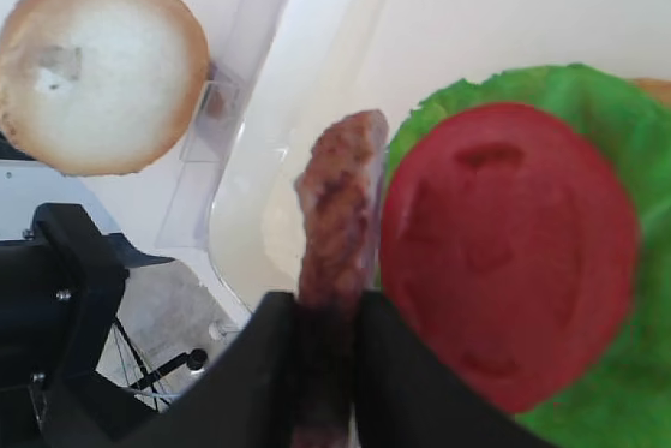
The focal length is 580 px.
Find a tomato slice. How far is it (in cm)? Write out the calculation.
Location: (510, 236)
Edge pixels: (418, 143), (603, 349)
Span in the image = sqrt((603 - 418)^2 + (349 - 143)^2) = 277 px
Physical span ≈ 7.7 cm
Depth = focal length * physical span / span in the image = 580 * 7.7 / 277 = 16.1 cm
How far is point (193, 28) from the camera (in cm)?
28.6
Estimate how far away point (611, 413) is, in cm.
14.8
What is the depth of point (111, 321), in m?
0.425
